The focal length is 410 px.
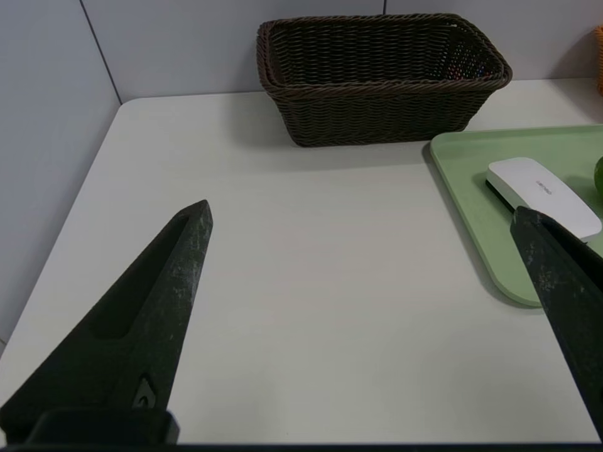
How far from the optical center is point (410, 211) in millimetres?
441

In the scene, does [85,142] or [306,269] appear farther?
[85,142]

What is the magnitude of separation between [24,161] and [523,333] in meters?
0.493

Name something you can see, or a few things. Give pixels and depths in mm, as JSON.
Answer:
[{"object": "white table", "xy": [330, 352], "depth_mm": 330}]

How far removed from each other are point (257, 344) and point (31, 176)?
0.291 metres

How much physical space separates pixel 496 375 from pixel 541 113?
439 millimetres

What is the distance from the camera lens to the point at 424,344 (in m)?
0.329

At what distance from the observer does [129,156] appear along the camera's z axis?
53.3 centimetres

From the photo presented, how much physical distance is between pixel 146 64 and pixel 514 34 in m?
0.555

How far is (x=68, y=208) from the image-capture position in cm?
48.8

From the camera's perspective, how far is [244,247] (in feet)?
1.360

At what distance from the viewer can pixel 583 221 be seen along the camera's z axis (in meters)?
0.376

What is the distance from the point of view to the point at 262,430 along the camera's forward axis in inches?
11.42

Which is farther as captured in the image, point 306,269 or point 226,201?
point 226,201

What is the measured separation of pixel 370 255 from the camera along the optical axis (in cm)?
40.0

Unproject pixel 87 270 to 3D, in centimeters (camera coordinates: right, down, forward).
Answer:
(-20.5, 4.3, 40.3)

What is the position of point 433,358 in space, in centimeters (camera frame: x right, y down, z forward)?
(10.7, 10.7, 32.1)

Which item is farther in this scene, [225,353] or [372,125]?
[372,125]
